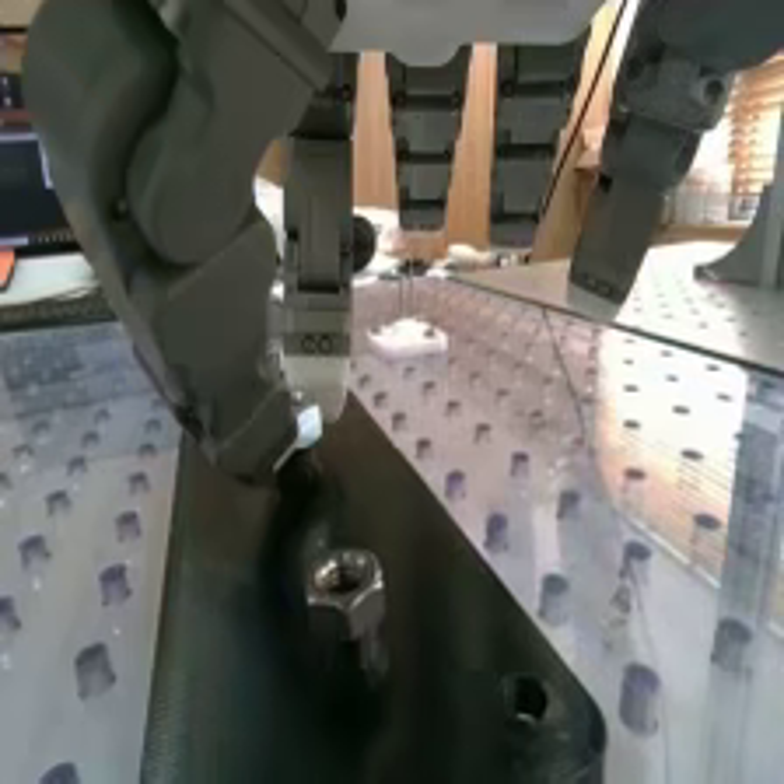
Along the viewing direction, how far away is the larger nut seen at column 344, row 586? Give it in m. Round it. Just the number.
0.09
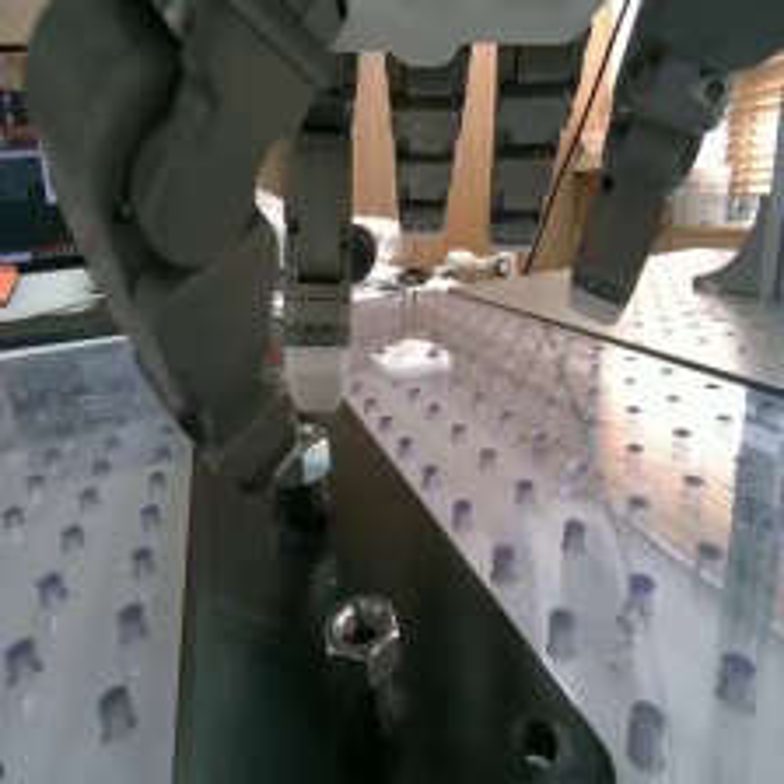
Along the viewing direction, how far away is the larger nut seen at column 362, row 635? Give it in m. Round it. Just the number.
0.09
